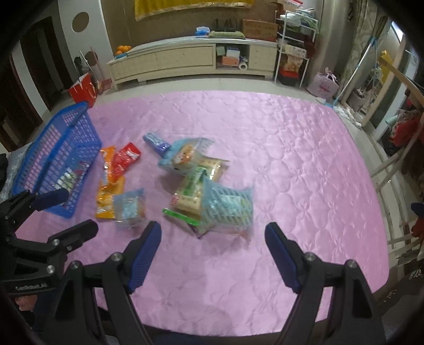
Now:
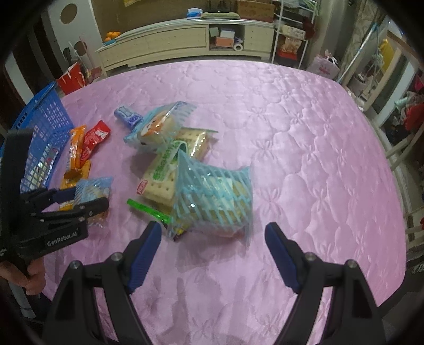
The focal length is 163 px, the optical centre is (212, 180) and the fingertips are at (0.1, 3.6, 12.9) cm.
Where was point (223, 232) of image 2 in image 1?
[233, 231]
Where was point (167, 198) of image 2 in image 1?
[195, 208]
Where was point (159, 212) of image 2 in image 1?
[189, 218]
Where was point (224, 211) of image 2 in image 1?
[235, 217]
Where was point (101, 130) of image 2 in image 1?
[131, 152]
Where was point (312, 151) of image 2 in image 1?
[299, 174]
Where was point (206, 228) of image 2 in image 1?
[221, 229]
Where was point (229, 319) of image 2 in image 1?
[237, 295]
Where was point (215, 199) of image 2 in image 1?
[229, 209]
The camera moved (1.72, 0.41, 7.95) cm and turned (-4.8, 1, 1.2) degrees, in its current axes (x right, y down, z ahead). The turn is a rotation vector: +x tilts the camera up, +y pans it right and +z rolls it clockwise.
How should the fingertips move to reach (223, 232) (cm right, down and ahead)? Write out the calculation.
Match in image 1: (233, 231)
Lens distortion: too large to triangulate
Depth: about 14.2 cm
Right of the camera: about 1.0 cm
Down from the camera: about 4.7 cm
From the fingertips = (right, down, depth) - fingertips = (1.0, 4.7, 14.2) - (0.1, 3.6, 12.9) = (0.9, 1.1, 1.3) cm
Would the fingertips close on that exact spot? maybe
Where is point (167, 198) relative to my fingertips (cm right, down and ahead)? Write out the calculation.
Match in image 1: (195, 208)
Lens distortion: small
With the camera's turn undone = (195, 208) rotated by (4.8, -1, -1.2) degrees = (193, 195)
Disparity in x = 193 - 167 = 26 px
Pixels from centre = 193 - 212 = -19 px
Depth = (focal length * move right - pixels from centre * move ahead) / disparity = (163 * 1.72 - (-19) * 7.95) / 26 = (280.36 - (-151.05)) / 26 = 431.41 / 26 = 16.6 cm
Right of the camera: about -4.8 cm
Down from the camera: about 1.9 cm
From the fingertips = (right, down, depth) - fingertips = (-4.8, 1.9, 16.6) - (0.1, 3.6, 12.9) = (-4.9, -1.7, 3.7) cm
Would the fingertips close on that exact spot? no
